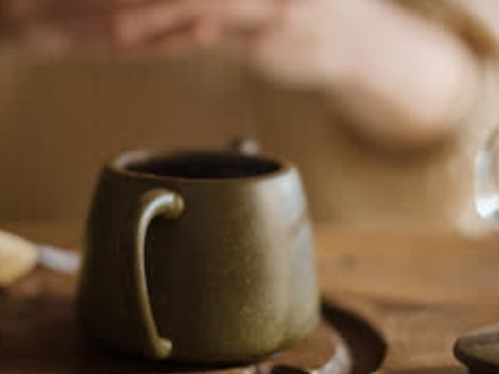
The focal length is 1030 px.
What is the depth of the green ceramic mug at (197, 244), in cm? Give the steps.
Edges: (79, 273), (317, 271)
Real size ≈ 12.3 cm
Size in the image = √((317 − 79)² + (273 − 271)²) = 238 px
Depth = focal length × real size ÷ size in the image = 1030 × 12.3 ÷ 238 = 53.2 cm
